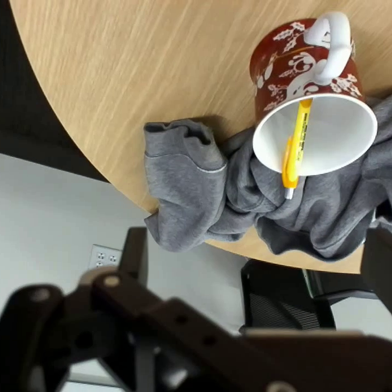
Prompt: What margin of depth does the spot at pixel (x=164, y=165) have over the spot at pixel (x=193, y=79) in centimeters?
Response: The spot at pixel (x=164, y=165) is 9.1 cm farther back.

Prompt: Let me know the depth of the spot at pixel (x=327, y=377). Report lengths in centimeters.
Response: It's 8.4 cm away.

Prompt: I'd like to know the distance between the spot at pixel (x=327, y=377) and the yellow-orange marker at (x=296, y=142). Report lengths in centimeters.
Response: Somewhere around 25.8 cm.

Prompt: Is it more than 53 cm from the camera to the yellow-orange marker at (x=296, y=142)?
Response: Nope

